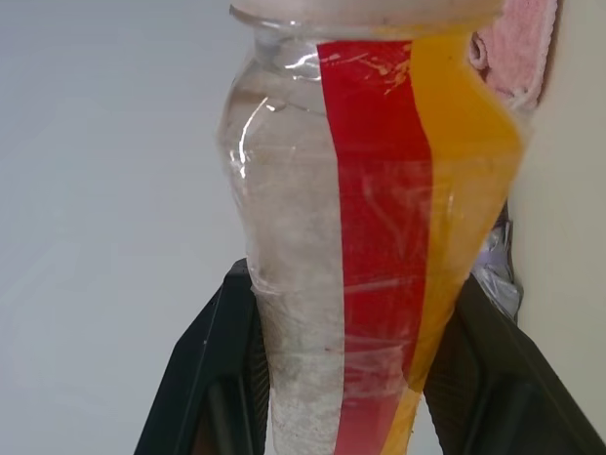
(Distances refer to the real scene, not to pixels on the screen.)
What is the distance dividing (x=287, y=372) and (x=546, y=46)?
0.434m

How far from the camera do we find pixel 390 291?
0.202 ft

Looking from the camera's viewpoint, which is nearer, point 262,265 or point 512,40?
point 262,265

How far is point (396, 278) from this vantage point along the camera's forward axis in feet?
0.199

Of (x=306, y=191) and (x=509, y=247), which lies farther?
(x=509, y=247)

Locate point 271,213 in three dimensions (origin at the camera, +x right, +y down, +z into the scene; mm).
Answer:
(-5, -2, 61)

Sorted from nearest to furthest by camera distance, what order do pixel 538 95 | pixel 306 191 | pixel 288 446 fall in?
pixel 306 191 → pixel 288 446 → pixel 538 95

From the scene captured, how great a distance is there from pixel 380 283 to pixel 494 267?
1.446 ft

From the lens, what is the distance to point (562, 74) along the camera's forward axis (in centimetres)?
36.6

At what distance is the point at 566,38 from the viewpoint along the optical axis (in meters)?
0.360

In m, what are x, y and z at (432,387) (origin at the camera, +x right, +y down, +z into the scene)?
(0.026, 0.032, 0.076)

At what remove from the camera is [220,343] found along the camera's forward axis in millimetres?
62

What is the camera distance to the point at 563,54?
0.365 m

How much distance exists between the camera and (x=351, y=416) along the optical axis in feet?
0.259

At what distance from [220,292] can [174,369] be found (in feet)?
0.052

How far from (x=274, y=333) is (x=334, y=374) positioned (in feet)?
0.045

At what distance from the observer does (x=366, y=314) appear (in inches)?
2.52

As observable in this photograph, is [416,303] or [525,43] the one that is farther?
[525,43]

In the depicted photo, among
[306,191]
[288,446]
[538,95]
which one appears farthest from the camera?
[538,95]

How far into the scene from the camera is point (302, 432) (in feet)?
0.279

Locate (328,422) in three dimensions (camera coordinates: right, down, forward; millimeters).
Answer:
(5, 41, 81)
